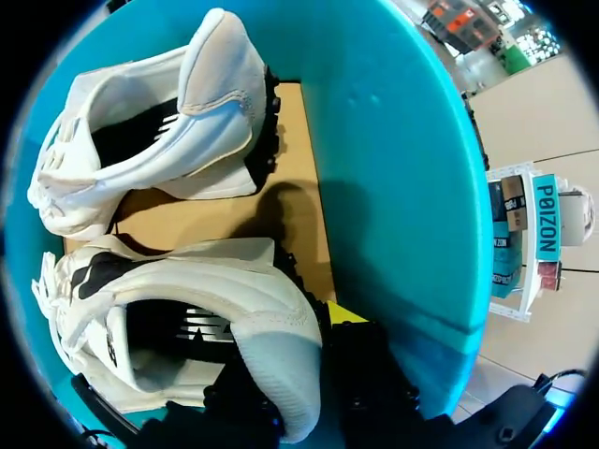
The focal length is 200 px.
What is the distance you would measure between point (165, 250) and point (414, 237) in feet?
0.598

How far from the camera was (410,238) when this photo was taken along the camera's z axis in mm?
68

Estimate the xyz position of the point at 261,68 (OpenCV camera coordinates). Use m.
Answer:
(-0.023, -0.073, 0.065)

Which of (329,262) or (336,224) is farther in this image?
(329,262)

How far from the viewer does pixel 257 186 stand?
0.479 feet

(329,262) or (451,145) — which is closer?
(451,145)

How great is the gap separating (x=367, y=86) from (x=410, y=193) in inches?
2.07

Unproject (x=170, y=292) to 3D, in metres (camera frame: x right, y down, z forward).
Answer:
(-0.058, 0.025, 0.062)

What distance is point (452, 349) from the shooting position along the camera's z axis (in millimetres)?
47

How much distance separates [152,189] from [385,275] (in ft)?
0.642

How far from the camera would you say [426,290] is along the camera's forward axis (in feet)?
0.203

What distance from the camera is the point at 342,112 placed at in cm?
9.9

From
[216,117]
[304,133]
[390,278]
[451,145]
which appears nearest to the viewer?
[451,145]

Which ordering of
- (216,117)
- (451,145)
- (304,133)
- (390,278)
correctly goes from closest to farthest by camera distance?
(451,145), (216,117), (390,278), (304,133)

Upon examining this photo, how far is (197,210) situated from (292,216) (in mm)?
82

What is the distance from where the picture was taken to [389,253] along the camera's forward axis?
84 mm

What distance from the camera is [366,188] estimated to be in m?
0.094

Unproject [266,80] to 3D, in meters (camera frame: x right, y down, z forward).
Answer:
(-0.023, -0.073, 0.074)

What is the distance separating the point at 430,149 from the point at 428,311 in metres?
0.058

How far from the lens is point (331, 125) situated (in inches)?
4.59

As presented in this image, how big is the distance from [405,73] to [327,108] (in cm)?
8.0

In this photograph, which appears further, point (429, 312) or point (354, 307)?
point (354, 307)

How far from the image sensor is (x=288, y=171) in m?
0.161
